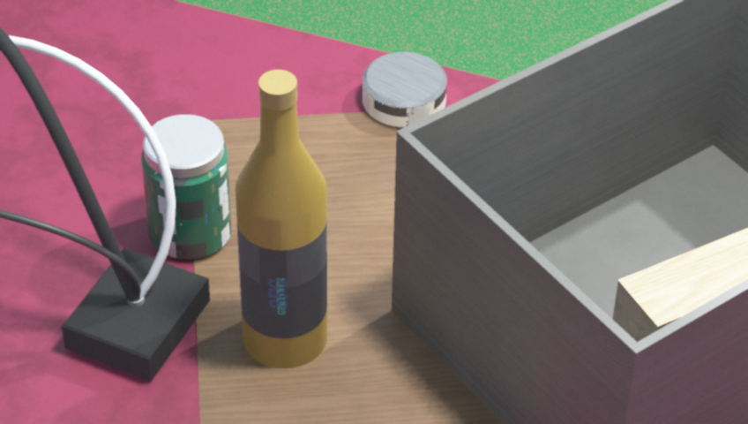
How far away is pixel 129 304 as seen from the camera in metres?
1.710

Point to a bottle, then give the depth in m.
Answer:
(282,237), 1.587 m

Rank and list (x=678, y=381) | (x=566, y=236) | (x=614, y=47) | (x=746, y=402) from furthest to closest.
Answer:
(x=566, y=236) → (x=614, y=47) → (x=746, y=402) → (x=678, y=381)

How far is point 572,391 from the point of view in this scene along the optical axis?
1534 millimetres

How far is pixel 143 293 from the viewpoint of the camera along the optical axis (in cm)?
170.7

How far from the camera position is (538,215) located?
179.6 cm

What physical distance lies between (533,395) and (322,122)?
0.458 meters

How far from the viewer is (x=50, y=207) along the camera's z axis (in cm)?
184.6

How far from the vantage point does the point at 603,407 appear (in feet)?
4.933

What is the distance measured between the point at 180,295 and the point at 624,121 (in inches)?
17.42

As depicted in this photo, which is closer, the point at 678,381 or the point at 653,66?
the point at 678,381

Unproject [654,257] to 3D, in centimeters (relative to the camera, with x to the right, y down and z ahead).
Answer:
(26.3, 4.3, 180.3)

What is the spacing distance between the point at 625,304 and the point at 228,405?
35.8 centimetres

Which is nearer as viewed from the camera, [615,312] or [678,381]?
[678,381]

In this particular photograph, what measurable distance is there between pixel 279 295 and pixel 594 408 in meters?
0.293

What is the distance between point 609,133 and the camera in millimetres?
1788

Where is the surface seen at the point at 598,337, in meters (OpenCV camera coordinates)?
(0.171, 0.096, 1.466)

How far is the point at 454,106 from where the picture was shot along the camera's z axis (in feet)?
5.328
